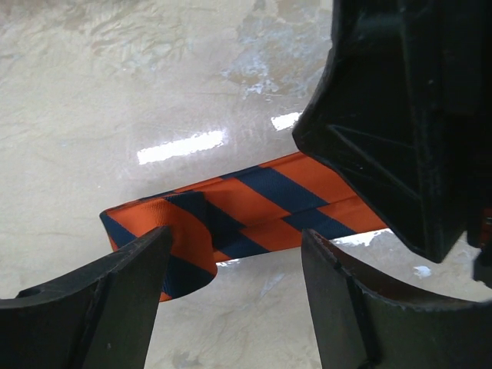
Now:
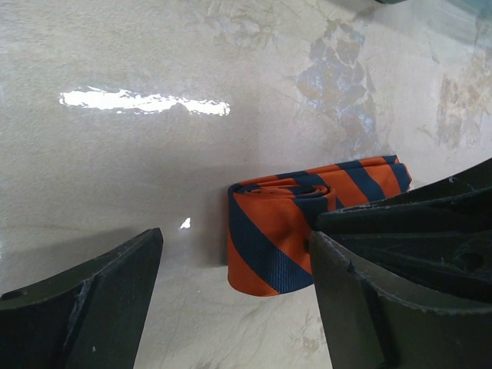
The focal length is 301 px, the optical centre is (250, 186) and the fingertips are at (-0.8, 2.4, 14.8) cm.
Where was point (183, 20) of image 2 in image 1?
[106, 74]
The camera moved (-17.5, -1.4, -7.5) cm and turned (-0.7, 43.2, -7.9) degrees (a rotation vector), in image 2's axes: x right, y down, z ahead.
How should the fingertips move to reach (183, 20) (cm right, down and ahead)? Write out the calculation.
In image 1: (106, 74)
Lens distortion: small
Without the rotation = (106, 74) rotated by (0.7, -43.2, 7.9) degrees = (-456, -166)
Disparity in x = -456 - 183 = -639 px
Pixels from centre = -456 - 250 = -706 px
Depth = (focal length × move right - pixels from centre × move ahead) / disparity = (301 × (-17.5) - (-706) × (-7.5)) / (-639) = (-5267.5 - 5295) / (-639) = -10562.5 / (-639) = 16.5 cm
Right of the camera ≈ -3.8 cm
Down from the camera ≈ -9.2 cm
From the fingertips = (right, down, depth) - fingertips = (-3.8, -9.2, 16.5) - (-0.8, 2.4, 14.8) = (-3.0, -11.6, 1.7) cm
Between the fingers? no
